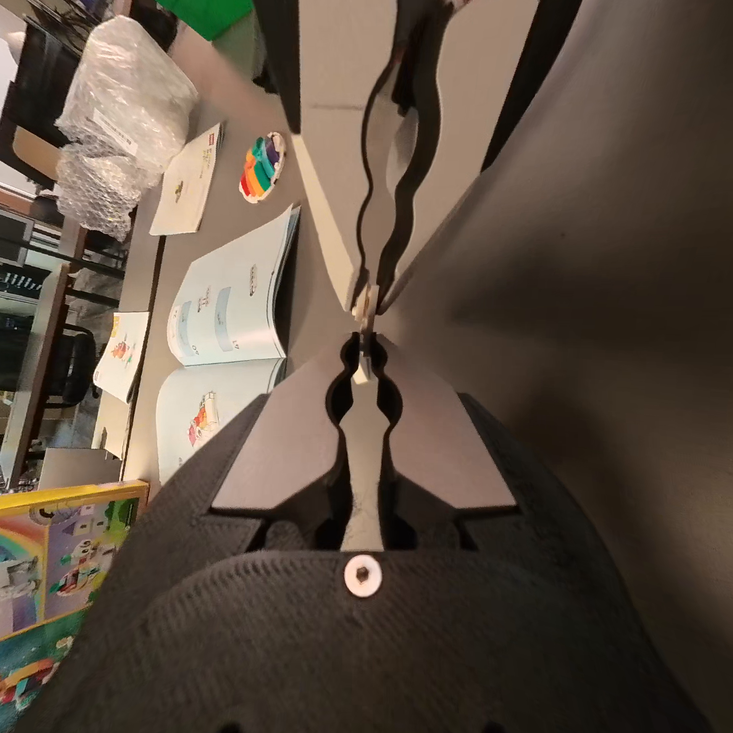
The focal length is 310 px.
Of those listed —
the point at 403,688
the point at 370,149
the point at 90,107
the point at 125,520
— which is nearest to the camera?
the point at 403,688

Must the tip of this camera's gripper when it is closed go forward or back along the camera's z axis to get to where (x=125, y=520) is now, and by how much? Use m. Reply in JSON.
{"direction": "forward", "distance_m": 0.168}

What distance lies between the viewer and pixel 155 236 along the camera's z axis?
18.18 inches

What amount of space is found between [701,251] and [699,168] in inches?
1.17

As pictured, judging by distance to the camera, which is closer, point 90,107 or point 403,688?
point 403,688

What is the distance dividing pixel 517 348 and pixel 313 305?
0.137 meters

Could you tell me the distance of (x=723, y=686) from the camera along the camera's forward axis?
8.5 cm

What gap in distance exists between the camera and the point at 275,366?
22.4 centimetres

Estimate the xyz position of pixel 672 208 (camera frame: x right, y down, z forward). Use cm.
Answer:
(10.6, -5.5, 10.6)

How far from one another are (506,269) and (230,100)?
0.415 meters

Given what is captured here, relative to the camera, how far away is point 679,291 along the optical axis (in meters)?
0.102

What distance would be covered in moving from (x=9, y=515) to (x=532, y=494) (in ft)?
1.309

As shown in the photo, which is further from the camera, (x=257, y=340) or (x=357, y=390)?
(x=257, y=340)

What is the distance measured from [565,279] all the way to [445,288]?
0.169ft

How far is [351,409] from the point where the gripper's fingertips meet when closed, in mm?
51

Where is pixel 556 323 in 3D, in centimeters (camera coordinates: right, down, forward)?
(7.6, -1.7, 12.3)

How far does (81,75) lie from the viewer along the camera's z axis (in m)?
0.370

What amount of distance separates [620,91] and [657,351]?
0.344ft

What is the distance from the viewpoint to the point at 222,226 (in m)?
0.324

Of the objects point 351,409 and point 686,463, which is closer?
point 686,463

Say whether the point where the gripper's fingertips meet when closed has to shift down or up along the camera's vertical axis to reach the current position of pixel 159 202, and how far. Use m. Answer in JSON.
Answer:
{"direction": "up", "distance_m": 0.233}

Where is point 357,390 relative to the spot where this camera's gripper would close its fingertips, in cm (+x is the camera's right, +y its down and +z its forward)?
(-0.5, 2.9, 2.8)

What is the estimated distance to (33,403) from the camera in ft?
5.304

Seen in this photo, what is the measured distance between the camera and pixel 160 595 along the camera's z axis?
51 mm

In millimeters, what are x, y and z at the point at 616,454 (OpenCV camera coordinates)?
(86, 30, 106)

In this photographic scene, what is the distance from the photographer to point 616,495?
10.5cm

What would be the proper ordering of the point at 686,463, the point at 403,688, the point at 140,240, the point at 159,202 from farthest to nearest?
the point at 140,240
the point at 159,202
the point at 686,463
the point at 403,688
